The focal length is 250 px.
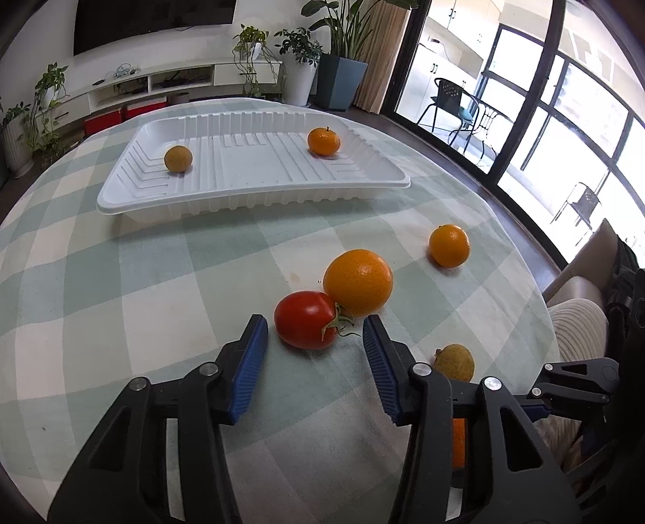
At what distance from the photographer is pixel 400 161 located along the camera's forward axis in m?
0.349

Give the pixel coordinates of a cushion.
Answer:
(576,330)

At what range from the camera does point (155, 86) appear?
1342 millimetres

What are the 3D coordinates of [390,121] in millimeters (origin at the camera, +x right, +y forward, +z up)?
(859, 2415, 1538)

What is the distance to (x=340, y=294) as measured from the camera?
140 mm

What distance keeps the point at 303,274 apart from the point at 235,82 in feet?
6.869

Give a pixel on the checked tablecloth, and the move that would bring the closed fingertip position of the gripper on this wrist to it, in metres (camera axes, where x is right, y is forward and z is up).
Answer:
(120, 282), offset (-0.135, 0.003, 0.018)

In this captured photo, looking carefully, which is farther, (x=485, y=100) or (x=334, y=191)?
(x=485, y=100)

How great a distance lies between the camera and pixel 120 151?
0.808ft

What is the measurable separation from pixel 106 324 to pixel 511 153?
240.6 centimetres

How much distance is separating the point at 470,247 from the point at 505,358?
0.431 ft

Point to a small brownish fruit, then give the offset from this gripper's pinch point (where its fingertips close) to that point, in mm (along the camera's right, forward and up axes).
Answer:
(178, 159), offset (-139, 82, 136)

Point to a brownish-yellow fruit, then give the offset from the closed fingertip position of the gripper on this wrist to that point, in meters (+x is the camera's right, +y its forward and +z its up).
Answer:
(453,361), offset (0.088, -0.001, -0.031)

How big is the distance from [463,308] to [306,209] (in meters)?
0.163

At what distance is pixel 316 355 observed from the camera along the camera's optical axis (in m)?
0.135

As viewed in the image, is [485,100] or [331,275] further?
[485,100]

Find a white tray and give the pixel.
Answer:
[258,198]

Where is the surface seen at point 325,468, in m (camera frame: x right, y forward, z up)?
(0.006, 0.092, -0.107)

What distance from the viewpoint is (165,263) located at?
0.153 meters

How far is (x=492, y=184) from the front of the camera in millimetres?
1744

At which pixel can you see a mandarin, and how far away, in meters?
(323, 141), 0.281 meters

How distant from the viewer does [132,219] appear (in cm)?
17.1
